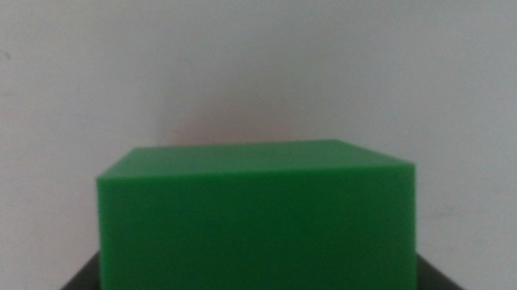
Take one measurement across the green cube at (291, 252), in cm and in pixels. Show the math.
True size ≈ 6.0 cm
Opposite edges: (99, 252), (414, 252)
Size in pixels = 414 - 99 = 315 px
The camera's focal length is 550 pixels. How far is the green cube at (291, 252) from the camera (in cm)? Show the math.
Distance from the camera = focal length × true size / size in pixels = 550 × 6.0 / 315 = 10.5 cm
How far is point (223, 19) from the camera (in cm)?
18.8
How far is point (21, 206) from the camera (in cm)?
18.5
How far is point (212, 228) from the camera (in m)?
0.104
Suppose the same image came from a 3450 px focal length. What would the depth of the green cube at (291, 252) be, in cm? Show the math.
Distance from the camera = focal length × true size / size in pixels = 3450 × 6.0 / 315 = 65.7 cm
